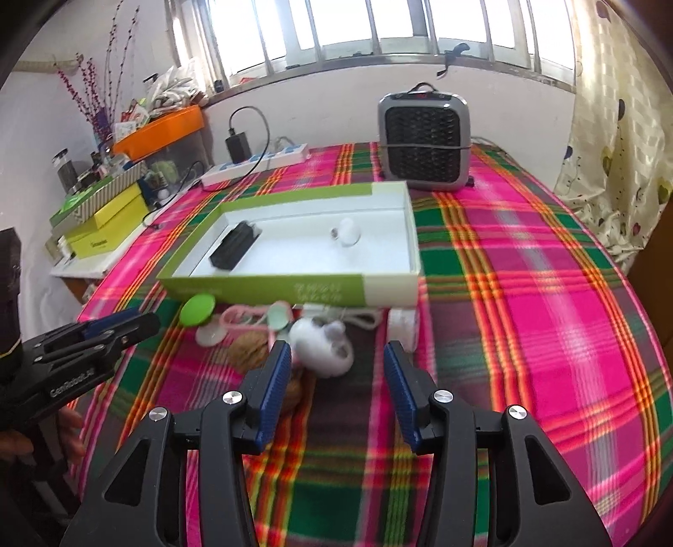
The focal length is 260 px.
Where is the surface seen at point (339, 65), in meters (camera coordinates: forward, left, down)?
(0.450, -0.011, -0.509)

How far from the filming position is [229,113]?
1.869ft

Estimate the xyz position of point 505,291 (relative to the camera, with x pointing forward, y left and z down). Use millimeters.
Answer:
(177, -138, 7)

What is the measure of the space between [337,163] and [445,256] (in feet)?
1.05

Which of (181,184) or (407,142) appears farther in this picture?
(181,184)

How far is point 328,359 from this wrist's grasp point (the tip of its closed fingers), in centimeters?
1.9

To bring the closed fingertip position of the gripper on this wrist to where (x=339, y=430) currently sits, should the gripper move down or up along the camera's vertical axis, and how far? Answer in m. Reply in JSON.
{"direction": "down", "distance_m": 0.048}

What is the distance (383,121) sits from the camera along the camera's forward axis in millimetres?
271

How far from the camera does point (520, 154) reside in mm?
477

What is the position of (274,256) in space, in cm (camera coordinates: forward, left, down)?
(25.9, 6.2, -2.7)

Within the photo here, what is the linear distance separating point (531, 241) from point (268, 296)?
0.27 metres

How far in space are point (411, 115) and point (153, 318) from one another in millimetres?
330

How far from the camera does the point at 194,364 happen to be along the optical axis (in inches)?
7.05

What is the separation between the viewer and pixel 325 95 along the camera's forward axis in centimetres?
51.0

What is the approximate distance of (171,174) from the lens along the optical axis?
21.22 inches

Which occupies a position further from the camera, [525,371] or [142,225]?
[142,225]

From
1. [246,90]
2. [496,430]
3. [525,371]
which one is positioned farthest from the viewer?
[246,90]

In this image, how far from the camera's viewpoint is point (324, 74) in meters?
0.47

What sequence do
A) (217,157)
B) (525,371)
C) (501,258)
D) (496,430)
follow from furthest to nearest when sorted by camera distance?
(217,157), (501,258), (525,371), (496,430)

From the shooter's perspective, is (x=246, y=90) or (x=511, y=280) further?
(x=246, y=90)

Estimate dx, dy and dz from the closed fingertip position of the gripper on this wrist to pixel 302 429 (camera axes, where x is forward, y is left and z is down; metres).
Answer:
(0.005, 0.020, 0.050)

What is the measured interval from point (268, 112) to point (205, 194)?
29.0 cm

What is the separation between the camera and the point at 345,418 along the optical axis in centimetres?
13.5

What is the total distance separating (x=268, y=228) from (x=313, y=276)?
0.508 ft

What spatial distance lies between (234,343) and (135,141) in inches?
26.14

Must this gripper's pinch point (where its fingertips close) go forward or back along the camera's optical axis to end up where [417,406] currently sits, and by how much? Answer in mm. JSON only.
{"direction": "back", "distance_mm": 58}

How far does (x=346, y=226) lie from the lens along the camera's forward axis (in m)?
0.24
